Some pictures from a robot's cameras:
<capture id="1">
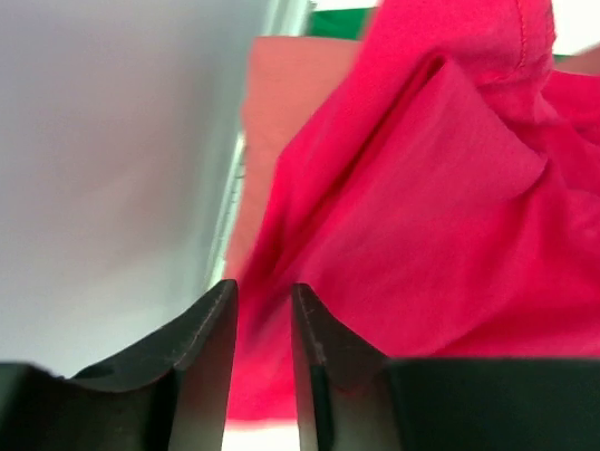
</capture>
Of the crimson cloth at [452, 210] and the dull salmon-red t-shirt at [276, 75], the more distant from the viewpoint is the dull salmon-red t-shirt.
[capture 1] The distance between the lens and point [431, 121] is 161 millimetres.
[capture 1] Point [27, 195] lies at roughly 215 millimetres from the camera.
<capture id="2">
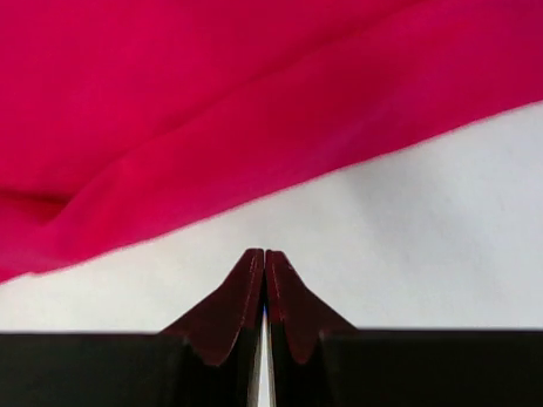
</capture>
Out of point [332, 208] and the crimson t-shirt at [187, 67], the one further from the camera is point [332, 208].
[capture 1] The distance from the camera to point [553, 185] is 202 millimetres.
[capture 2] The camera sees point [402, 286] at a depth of 272 millimetres.
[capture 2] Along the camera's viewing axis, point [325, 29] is 190 millimetres out.
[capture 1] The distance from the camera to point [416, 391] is 33 millimetres.
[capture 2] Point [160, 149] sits 218 millimetres from the camera.
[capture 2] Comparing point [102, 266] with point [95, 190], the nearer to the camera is point [95, 190].
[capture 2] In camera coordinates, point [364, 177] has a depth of 234 millimetres.
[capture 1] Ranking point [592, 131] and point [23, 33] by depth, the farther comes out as point [592, 131].
